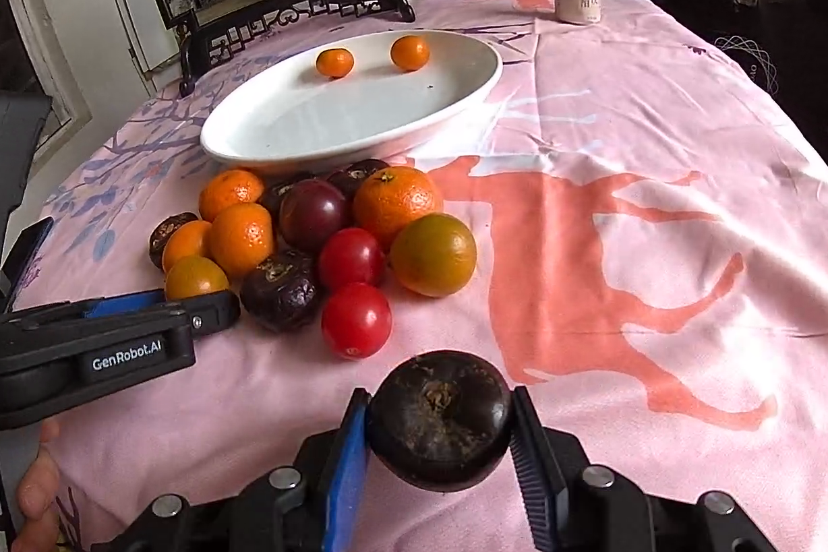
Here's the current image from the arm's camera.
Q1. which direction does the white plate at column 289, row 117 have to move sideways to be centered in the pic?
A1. right

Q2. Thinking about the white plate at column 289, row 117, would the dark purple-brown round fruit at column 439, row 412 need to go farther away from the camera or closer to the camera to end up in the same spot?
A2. farther

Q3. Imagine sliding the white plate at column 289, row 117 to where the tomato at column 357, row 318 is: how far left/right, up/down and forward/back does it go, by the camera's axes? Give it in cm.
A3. right: 10.3, then down: 16.7, then back: 16.9

